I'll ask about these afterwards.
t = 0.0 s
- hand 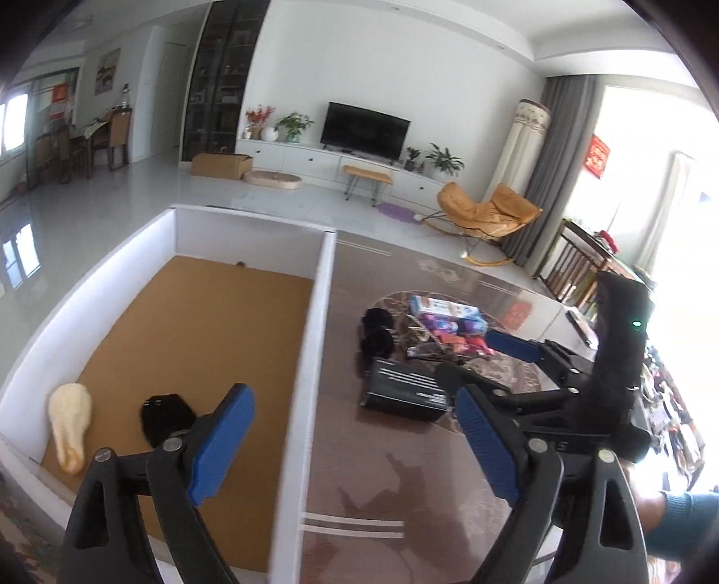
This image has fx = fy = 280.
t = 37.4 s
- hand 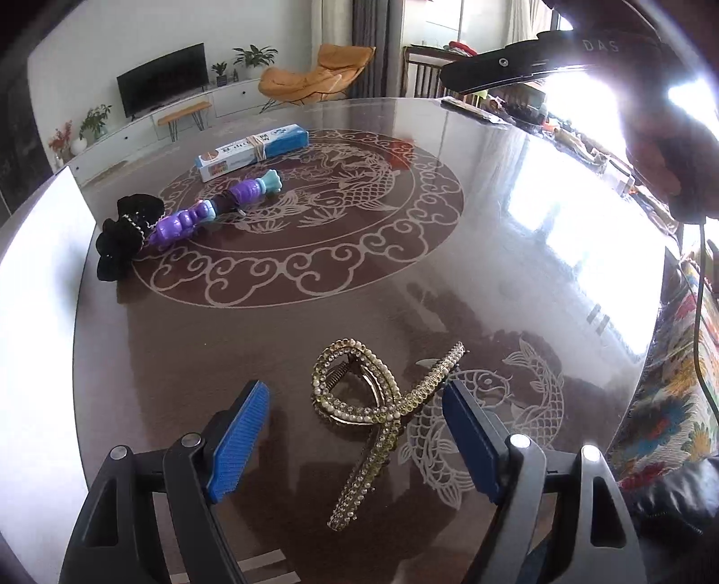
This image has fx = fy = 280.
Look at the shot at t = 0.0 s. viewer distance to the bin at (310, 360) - 0.22 m
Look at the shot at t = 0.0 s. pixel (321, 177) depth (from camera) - 2.65 m
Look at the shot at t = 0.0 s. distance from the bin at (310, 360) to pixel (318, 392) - 0.10 m
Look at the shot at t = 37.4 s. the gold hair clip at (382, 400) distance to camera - 0.12 m
